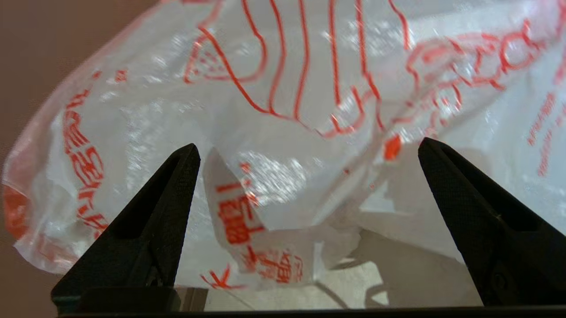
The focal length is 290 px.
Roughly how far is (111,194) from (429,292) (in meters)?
0.31

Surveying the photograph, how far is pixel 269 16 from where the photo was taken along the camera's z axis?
20.2cm

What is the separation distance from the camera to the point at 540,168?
20.5 centimetres

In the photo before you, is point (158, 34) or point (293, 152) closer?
point (293, 152)

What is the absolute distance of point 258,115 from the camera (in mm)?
193

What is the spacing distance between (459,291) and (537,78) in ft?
0.68

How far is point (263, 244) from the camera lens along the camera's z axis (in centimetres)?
18.0

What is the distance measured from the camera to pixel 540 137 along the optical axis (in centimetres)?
21.0

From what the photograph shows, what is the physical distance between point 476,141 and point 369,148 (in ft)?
0.29

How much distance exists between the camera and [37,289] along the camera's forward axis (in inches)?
10.11

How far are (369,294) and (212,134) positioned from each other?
0.26m

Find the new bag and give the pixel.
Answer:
[310,88]

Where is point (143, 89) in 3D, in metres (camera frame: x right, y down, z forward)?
(-0.095, -0.049, 0.200)

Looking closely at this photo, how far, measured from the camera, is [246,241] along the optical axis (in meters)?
0.18

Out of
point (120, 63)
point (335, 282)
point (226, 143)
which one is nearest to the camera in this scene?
point (226, 143)

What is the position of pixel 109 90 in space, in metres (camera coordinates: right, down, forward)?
(-0.122, -0.050, 0.207)

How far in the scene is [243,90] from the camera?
0.653ft
